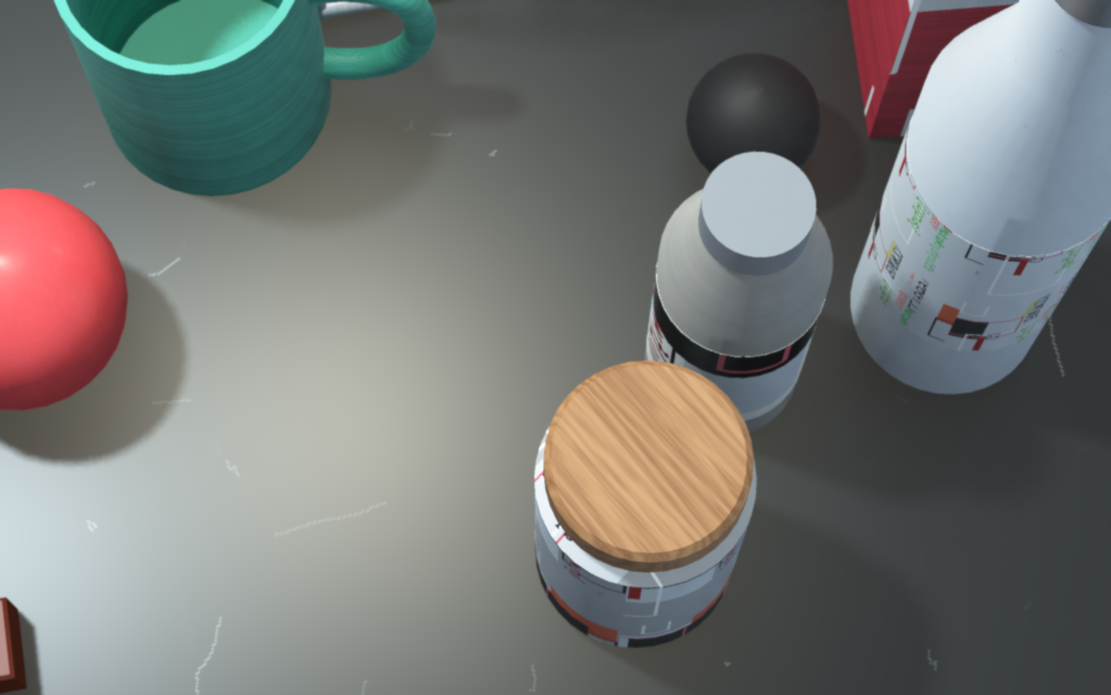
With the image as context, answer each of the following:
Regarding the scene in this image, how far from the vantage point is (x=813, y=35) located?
2.402 ft

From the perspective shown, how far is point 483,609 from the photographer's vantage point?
26.21 inches

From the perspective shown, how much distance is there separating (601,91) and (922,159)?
0.173 meters

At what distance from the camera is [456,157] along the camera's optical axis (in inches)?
28.20

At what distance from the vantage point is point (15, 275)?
2.069 feet

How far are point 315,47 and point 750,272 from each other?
176mm

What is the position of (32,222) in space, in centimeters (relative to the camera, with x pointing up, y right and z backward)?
(3.6, -15.2, -64.0)

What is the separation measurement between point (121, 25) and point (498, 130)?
127 millimetres

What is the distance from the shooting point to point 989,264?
59.0cm

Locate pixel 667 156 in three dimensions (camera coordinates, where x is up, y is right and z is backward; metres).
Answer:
(0.062, 0.037, -0.717)

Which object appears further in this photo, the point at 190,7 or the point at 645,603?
the point at 190,7

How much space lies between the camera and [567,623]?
66.4 centimetres

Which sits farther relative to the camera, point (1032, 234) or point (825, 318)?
point (825, 318)

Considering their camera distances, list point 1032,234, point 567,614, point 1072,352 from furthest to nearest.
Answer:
point 1072,352 > point 567,614 > point 1032,234

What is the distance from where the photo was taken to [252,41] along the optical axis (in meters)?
0.633

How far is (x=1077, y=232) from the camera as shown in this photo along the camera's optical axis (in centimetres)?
57.2

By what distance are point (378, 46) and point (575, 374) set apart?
122 millimetres
